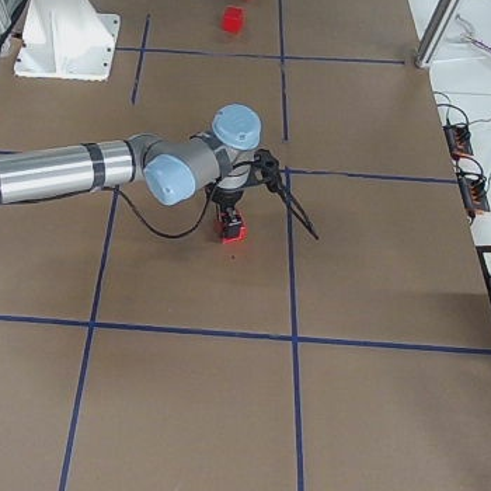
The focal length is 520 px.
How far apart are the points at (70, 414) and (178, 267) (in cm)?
34.5
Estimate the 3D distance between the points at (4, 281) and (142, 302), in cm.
29.3
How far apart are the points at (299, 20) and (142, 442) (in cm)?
121.8
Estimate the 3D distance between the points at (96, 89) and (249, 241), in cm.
59.9
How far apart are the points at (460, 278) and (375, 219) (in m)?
0.21
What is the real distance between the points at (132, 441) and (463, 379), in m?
0.62
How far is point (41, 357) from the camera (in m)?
0.98
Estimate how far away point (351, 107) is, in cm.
135.8
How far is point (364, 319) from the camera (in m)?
1.03
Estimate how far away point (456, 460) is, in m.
0.89
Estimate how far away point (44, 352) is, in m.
0.99
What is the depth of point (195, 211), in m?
1.17
